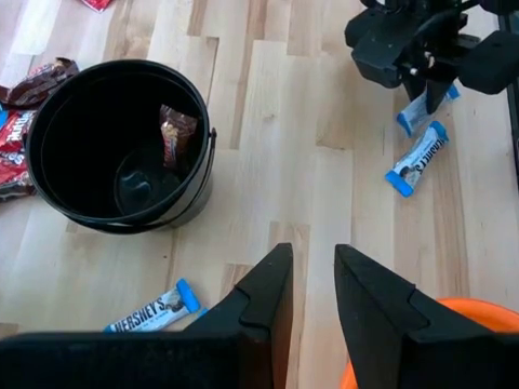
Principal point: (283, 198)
Suppose the fingertips of the gripper sit at the origin. Along the camera axes, x right, y up, z forward, where is the brown candy, in cm?
[-11.1, 9.0, 22.5]
Locate the black cup relative to the gripper fingertips. Express the answer as x, y, z in cm on the camera axes x right, y up, z forward.
[-18.8, 8.1, 27.0]
